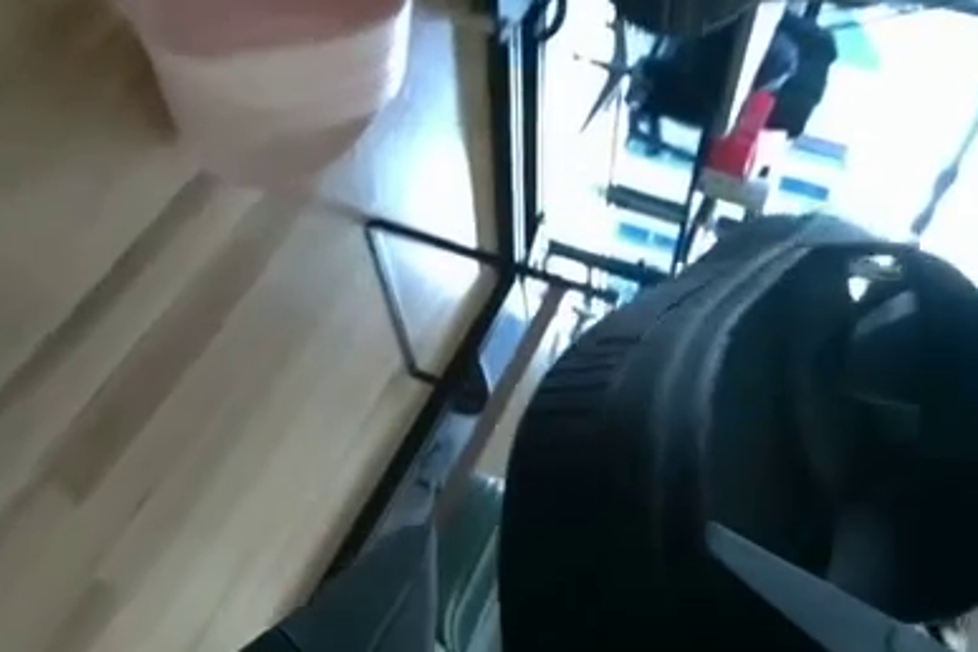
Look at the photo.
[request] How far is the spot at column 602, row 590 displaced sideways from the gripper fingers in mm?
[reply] 2 mm right
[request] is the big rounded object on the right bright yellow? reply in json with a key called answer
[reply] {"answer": "no"}
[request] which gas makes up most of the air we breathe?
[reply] nitrogen
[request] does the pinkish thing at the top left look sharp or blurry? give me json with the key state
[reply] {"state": "blurry"}
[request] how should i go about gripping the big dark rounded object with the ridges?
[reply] close the gripper slowly and firmly on its ridged outer side, and check it's not slipping before you lift.
